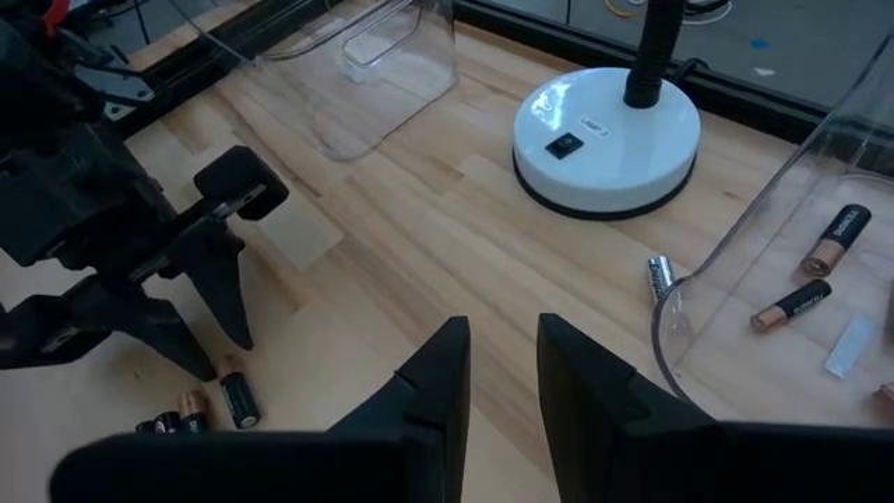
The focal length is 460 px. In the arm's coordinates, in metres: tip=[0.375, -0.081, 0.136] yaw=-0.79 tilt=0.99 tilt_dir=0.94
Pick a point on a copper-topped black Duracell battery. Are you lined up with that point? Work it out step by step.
Copper-topped black Duracell battery: at (845, 228)
Going straight down, the gripper lands at: (537, 454)
Offset right in the picture ≈ 0.178 m
Offset up in the picture ≈ 0.105 m
Picture right, in the arm's axes = (cos(yaw), sin(yaw)) = (cos(-0.79), sin(-0.79)) = (0.704, -0.710)
Picture up, in the arm's axes = (-sin(yaw), cos(yaw)) = (0.710, 0.704)
Move = offset right × picture right + offset up × picture up = 0.178 × (0.704, -0.710) + 0.105 × (0.710, 0.704) = (0.200, -0.052) m
Target = tip + move = (0.375, -0.081) + (0.200, -0.052) = (0.575, -0.133) m
Length of the move = √(0.200² + (-0.052)²) = 0.207 m
Lined up (within 0.02 m)? 0.207 ≥ 0.02, so no
